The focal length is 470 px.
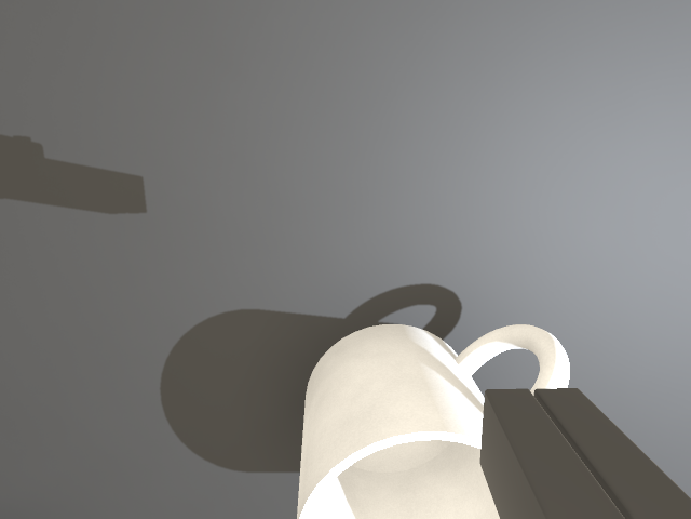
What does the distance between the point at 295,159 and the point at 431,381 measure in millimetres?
108

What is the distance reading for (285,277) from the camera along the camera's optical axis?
0.216 meters

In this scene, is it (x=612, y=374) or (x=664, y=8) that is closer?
(x=664, y=8)

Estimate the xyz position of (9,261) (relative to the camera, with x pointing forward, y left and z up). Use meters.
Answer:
(0.208, 0.150, -0.001)

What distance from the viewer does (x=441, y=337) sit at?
22.7cm

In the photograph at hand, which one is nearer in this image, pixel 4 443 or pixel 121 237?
pixel 121 237

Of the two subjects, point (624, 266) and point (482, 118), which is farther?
point (624, 266)

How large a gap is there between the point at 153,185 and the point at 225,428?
0.405 ft

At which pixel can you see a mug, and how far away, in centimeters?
(403, 404), 15.7 centimeters

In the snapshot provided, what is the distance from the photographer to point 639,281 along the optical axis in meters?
0.224

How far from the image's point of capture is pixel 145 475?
9.41 inches

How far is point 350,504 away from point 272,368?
71 millimetres

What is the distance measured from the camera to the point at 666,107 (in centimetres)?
20.4

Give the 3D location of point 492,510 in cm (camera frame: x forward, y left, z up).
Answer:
(18.7, -5.9, -10.1)

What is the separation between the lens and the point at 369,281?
0.715ft

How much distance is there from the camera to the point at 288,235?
211 mm

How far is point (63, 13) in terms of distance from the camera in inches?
7.25

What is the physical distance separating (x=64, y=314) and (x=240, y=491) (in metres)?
0.125
